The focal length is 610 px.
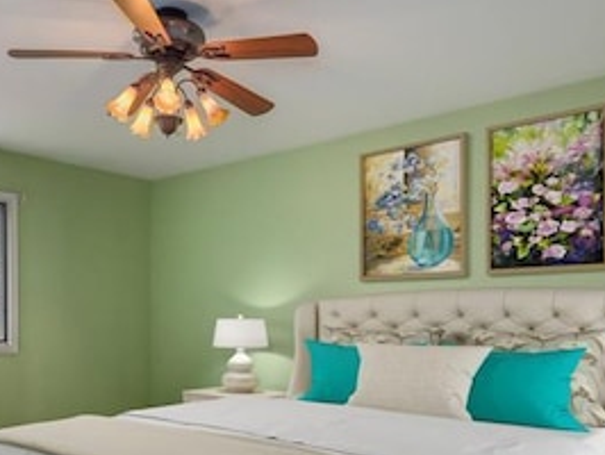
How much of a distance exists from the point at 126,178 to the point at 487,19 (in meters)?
3.60

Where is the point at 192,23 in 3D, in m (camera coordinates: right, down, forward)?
(-0.47, -0.81, 2.66)

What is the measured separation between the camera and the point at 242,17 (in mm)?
2843

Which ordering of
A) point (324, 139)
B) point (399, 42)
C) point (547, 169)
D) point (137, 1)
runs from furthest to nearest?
point (324, 139) > point (547, 169) > point (399, 42) > point (137, 1)

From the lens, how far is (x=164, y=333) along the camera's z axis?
5.55 meters

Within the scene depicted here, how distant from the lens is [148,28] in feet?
7.34

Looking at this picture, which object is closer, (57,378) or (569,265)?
(569,265)

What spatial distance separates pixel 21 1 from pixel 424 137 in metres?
2.59

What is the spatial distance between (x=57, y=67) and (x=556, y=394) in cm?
299

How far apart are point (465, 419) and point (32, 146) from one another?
3.67 m

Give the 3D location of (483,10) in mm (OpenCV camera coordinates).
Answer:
(757, -899, 2957)

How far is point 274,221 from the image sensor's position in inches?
195

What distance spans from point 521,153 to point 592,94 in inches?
17.7

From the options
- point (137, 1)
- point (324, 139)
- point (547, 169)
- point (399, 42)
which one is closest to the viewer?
point (137, 1)

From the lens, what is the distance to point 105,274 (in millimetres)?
5328

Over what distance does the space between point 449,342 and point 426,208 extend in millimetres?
923

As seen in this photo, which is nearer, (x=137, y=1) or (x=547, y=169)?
(x=137, y=1)

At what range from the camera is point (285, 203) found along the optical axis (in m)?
4.91

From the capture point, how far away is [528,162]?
3.86m

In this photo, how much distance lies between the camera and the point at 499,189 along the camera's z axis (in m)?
3.93

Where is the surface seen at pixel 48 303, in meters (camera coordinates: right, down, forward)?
(-2.12, 0.65, 4.85)

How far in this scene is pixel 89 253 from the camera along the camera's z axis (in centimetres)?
522
